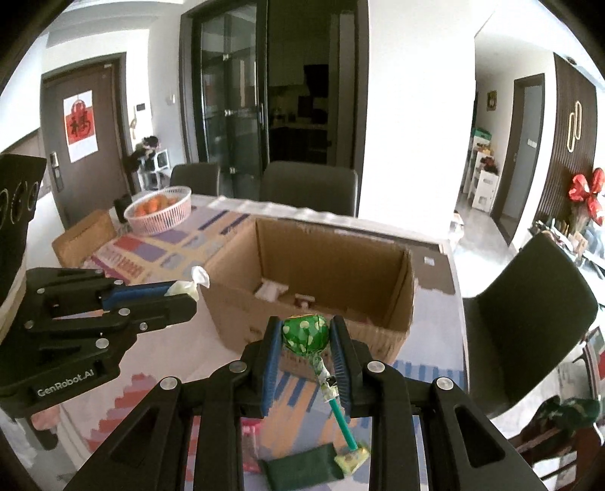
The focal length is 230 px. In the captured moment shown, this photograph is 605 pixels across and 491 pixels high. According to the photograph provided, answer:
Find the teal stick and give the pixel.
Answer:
(342, 423)

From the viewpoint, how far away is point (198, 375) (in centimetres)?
29.0

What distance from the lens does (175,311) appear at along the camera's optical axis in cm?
11.7

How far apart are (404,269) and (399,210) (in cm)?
119.9

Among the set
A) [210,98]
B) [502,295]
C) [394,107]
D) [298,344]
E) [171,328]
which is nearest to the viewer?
[298,344]

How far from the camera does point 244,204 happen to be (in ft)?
2.528

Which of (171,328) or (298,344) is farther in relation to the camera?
(171,328)

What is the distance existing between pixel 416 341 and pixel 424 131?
1.179 m

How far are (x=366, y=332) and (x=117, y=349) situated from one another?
0.180 metres

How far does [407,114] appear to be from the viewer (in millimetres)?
1001

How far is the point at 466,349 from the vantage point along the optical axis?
0.309 meters

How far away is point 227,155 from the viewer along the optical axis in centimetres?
176.5

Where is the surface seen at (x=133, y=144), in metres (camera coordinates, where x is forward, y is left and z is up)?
(1.627, 1.715, 1.150)

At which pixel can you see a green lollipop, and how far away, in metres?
(304, 334), 0.106 metres

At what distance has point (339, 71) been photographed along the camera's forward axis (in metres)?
1.144

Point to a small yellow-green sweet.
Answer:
(352, 459)

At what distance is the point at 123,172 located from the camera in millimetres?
1754

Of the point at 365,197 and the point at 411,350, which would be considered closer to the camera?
the point at 411,350

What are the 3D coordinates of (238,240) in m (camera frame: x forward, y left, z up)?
(0.314, 0.094, 0.027)

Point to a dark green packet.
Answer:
(303, 467)

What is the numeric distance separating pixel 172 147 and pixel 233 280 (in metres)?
2.145
